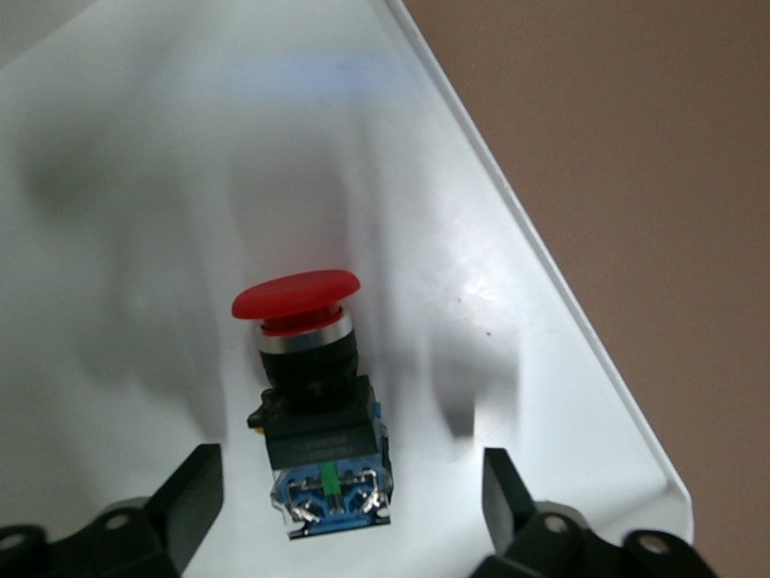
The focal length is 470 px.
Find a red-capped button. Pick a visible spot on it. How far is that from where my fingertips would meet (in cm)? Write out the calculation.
Where the fingertips would meet: pixel (357, 460), depth ≈ 16.4 cm
Red-capped button: pixel (295, 304), depth ≈ 13.3 cm
Forward = object depth - fingertip depth = 13.3 - 16.4 = -3.1 cm
Right of the fingertips ≈ -1.6 cm
Down from the fingertips ≈ -5.6 cm
Total distance = √(forward² + right² + down²) = √((-3.1)² + (-1.6)² + (-5.6)²) = 6.6 cm
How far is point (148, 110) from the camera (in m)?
0.149
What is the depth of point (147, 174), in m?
0.152
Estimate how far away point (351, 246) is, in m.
0.156
